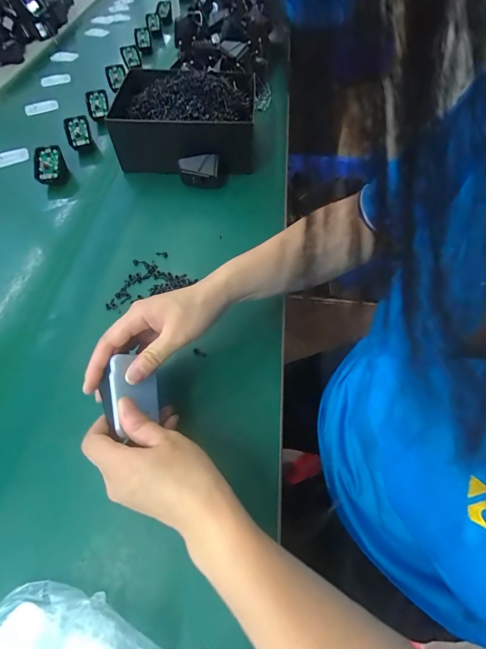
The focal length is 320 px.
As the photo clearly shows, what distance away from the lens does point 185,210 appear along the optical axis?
0.529m

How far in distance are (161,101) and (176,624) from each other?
0.671 m

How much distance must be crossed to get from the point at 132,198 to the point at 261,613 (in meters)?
0.561

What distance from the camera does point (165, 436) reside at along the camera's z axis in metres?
0.241

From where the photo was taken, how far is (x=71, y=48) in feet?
2.978

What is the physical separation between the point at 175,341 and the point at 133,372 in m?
0.043

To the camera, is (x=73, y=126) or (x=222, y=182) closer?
(x=222, y=182)

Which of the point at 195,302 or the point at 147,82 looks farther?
the point at 147,82

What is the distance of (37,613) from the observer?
0.798 feet

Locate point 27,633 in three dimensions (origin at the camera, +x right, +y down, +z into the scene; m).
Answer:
(-0.160, 0.230, 0.239)

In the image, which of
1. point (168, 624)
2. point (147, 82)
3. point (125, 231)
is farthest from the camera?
point (147, 82)

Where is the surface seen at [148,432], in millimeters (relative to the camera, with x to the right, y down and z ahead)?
(-73, 84, 247)

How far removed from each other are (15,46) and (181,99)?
2.257 feet

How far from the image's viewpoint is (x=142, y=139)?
1.644 feet

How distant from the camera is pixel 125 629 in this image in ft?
0.789

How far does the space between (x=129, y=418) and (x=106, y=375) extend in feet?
0.155

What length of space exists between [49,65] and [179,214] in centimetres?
68.4

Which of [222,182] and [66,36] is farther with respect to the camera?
[66,36]

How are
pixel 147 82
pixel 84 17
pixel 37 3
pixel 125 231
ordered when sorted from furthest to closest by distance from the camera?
pixel 84 17 > pixel 37 3 > pixel 147 82 > pixel 125 231

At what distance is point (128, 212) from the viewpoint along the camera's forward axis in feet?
1.721

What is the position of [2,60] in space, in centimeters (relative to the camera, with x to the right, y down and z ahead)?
(-62.2, -68.4, 82.9)

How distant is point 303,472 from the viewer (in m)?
0.519

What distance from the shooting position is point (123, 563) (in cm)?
27.1
